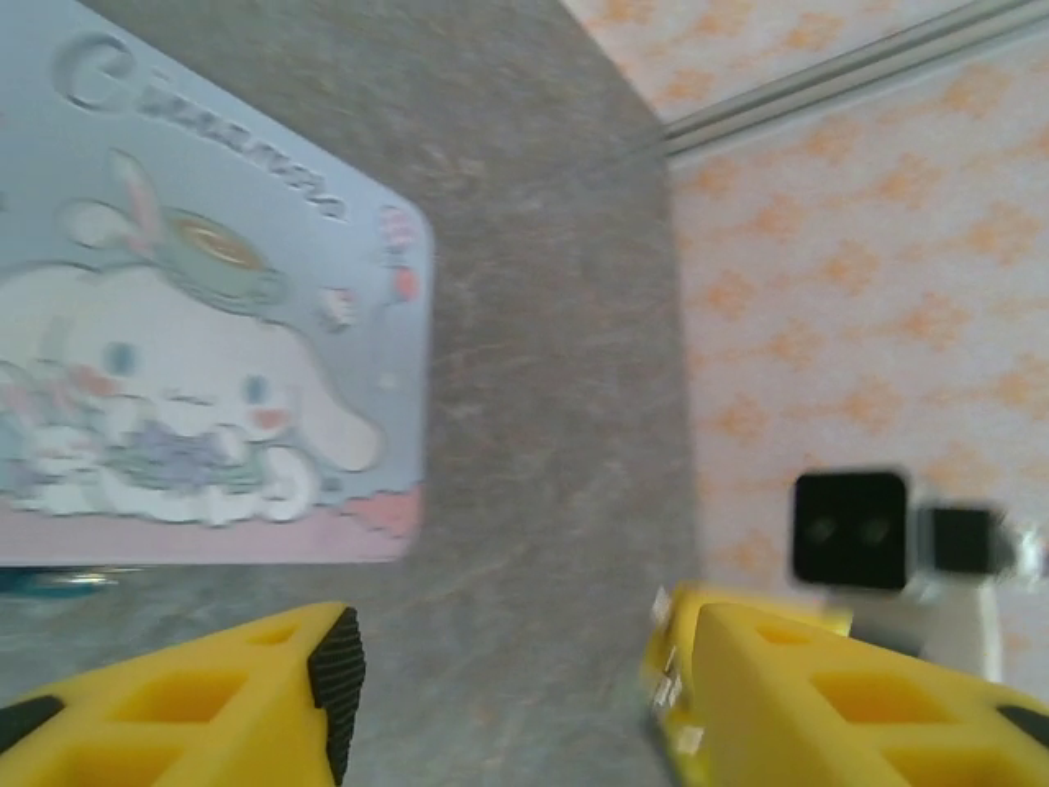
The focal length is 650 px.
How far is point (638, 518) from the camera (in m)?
0.525
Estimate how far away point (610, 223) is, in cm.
56.1
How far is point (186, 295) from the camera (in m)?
0.163
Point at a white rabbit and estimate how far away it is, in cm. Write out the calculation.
Location: (194, 384)
Endpoints: (55, 264), (298, 517)
Size in pixels = √((298 - 55)² + (517 - 264)²) = 351 px
Real size ≈ 8.5 cm
Depth = focal length · real size / size in pixels = 650 · 8.5 / 351 = 15.7 cm
